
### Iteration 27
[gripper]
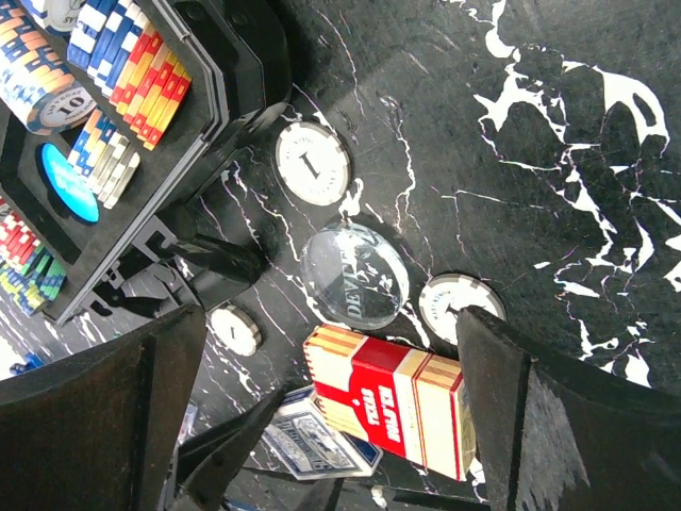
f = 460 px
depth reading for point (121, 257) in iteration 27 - 25.8 centimeters

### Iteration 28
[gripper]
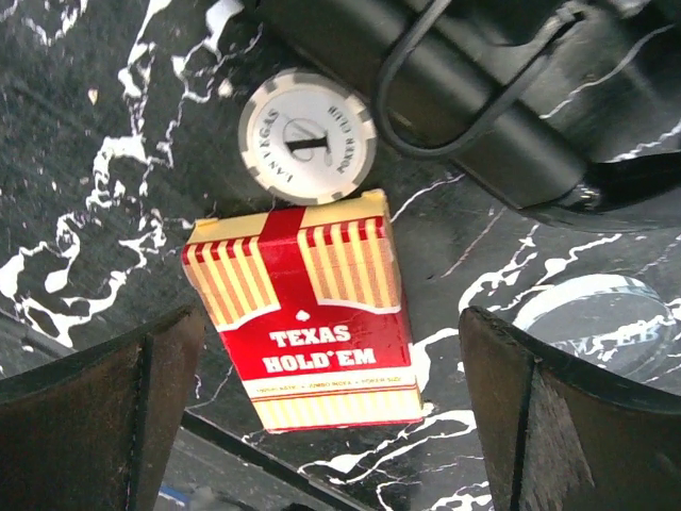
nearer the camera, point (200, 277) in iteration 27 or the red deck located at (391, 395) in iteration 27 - the red deck located at (391, 395) in iteration 27
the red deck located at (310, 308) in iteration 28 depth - 15.3 centimeters
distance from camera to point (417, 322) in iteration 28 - 18.1 centimeters
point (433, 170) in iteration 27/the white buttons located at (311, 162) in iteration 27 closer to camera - point (433, 170) in iteration 27
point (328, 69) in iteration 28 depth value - 11.4 centimeters
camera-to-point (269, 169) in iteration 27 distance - 23.0 centimeters
